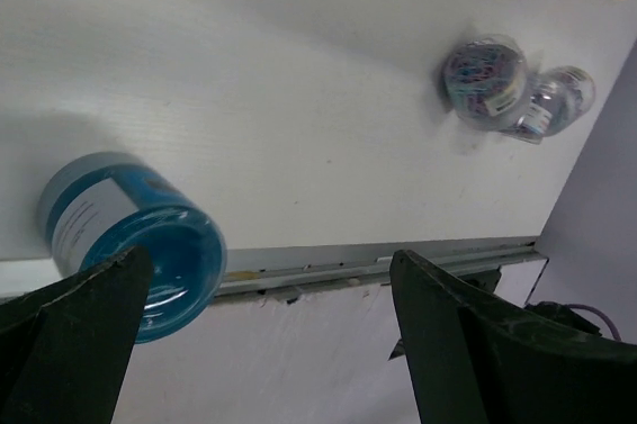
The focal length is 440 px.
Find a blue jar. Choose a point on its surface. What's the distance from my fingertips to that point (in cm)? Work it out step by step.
Where the fingertips would meet: at (268, 255), depth: about 14.9 cm
Blue jar: at (106, 204), depth: about 17.1 cm
Ahead = object depth - fingertip depth = 17.1 - 14.9 = 2.2 cm
Right of the fingertips: about -6.4 cm
Down from the fingertips: about -1.7 cm
Total distance = sqrt(ahead^2 + right^2 + down^2) = sqrt(2.2^2 + (-6.4)^2 + (-1.7)^2) = 7.0 cm
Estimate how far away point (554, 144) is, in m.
0.578
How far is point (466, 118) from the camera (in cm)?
36.4
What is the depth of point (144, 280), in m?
0.145
